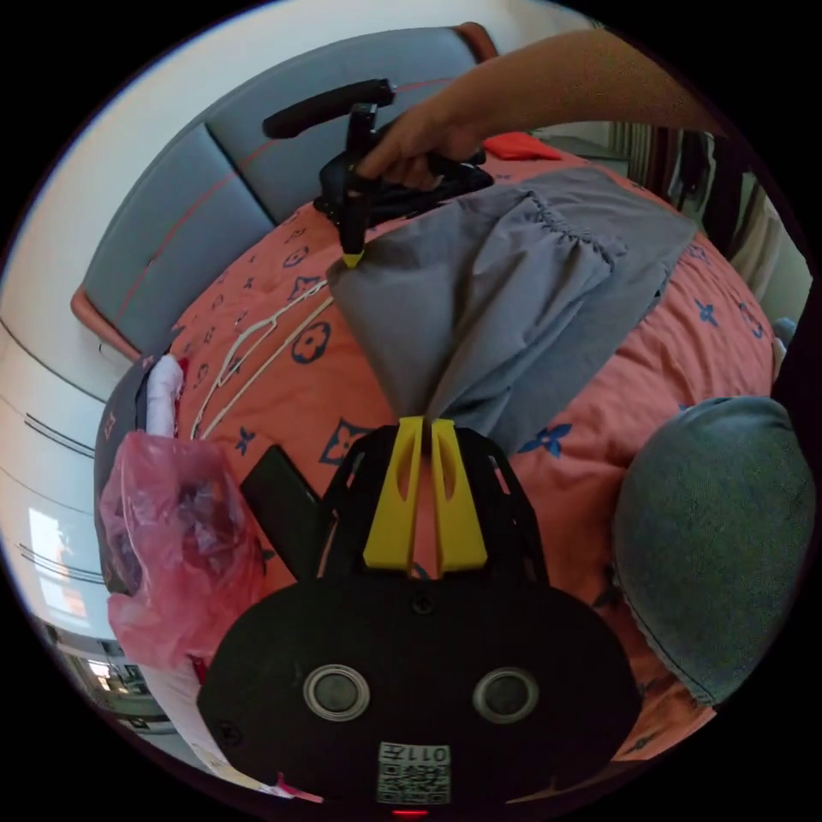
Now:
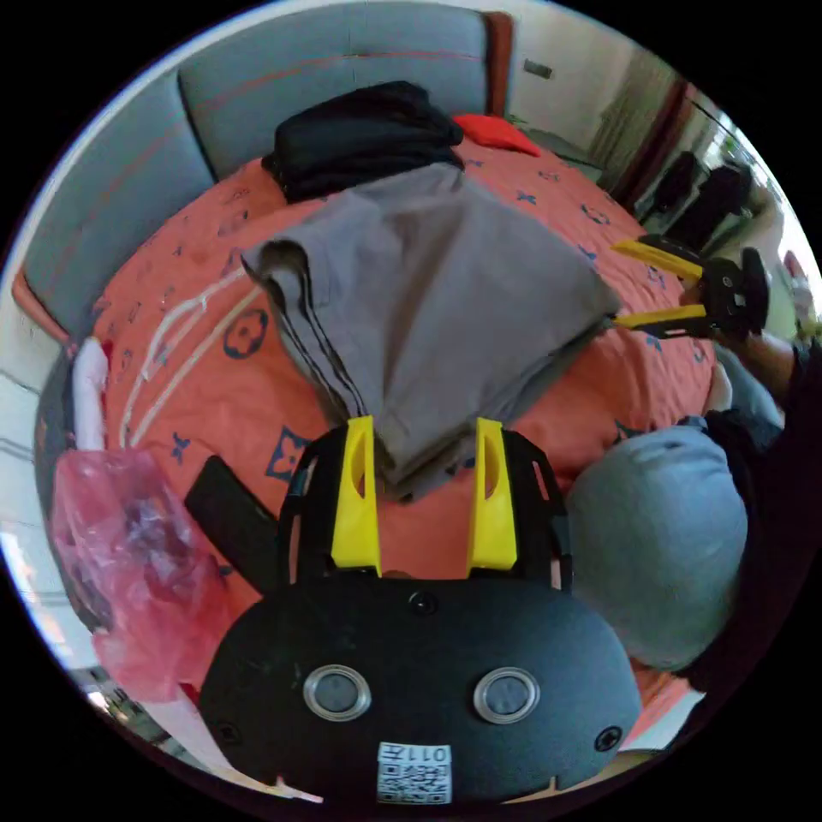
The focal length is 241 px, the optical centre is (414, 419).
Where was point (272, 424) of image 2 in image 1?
[330, 416]
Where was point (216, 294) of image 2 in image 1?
[285, 314]
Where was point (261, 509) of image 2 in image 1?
[310, 493]
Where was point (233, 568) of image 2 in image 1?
[275, 552]
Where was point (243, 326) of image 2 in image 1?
[309, 337]
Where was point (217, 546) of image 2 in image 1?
[263, 528]
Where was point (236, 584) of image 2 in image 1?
[274, 567]
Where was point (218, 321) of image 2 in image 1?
[288, 335]
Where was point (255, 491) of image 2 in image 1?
[307, 476]
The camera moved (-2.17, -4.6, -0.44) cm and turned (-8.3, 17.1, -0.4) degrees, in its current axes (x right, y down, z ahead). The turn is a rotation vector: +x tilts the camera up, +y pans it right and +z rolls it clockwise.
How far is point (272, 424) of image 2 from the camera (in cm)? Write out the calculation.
Same point in image 1: (330, 416)
Lens distortion: too large to triangulate
Depth: about 22.9 cm
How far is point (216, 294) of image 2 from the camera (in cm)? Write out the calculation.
Same point in image 1: (285, 314)
Lens distortion: too large to triangulate
Depth: about 25.9 cm
